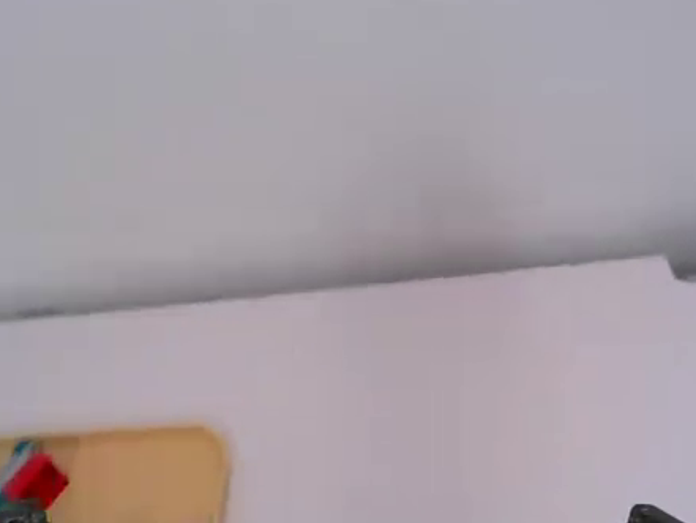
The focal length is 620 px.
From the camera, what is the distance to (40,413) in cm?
45.4

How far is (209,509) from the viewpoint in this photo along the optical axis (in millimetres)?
375

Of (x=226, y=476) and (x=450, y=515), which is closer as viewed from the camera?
(x=450, y=515)

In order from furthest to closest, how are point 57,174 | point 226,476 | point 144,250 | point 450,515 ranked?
point 144,250, point 57,174, point 226,476, point 450,515

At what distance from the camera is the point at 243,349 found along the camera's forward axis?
473 millimetres

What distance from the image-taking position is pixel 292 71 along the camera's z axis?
0.411m

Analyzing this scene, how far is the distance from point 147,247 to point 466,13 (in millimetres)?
305

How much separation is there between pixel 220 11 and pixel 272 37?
3.4cm

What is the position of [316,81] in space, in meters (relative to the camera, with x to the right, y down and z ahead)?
(-0.021, -0.118, 0.416)

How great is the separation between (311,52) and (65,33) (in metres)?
0.155

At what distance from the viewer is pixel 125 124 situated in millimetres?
436

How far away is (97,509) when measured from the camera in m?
0.384

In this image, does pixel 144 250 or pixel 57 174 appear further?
pixel 144 250

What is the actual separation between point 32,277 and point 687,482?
0.526m

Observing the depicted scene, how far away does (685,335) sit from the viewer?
1.403 ft

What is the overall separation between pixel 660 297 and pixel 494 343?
0.127m

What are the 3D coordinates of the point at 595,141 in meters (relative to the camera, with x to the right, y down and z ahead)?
(0.175, -0.084, 0.449)

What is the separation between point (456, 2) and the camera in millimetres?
381

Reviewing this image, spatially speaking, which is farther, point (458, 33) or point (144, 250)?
point (144, 250)

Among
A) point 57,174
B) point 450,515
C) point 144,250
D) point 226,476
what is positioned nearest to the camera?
point 450,515

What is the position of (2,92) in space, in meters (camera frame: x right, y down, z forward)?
(-0.234, -0.114, 0.419)

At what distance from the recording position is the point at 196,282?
0.540m

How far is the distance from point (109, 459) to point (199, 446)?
0.213 ft
